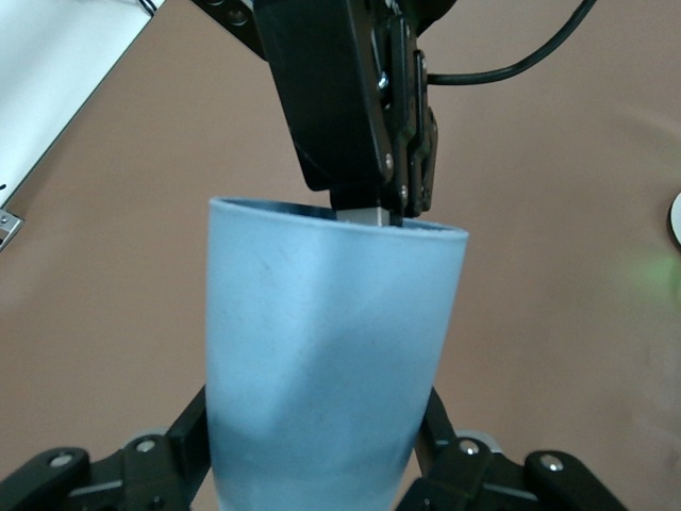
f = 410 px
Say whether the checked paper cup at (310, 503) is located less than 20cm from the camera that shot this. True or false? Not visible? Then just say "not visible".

not visible

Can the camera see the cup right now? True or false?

true

